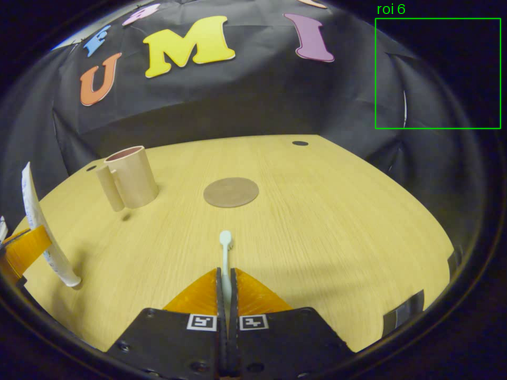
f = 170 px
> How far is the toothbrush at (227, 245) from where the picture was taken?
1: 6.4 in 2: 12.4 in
1: 6.4 in
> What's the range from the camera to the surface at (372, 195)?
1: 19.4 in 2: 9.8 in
2: 9.8 in
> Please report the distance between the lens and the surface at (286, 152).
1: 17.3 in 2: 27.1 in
1: 17.3 in
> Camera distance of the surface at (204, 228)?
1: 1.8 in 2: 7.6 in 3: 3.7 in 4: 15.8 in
2: 7.6 in
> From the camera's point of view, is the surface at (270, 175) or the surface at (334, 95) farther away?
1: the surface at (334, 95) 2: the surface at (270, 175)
1: the surface at (334, 95)
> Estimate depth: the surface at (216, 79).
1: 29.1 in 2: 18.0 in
2: 18.0 in
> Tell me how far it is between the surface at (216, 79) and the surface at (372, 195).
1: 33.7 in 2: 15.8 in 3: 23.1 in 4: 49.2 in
3: 23.1 in
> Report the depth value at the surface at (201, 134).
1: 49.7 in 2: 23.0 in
2: 23.0 in
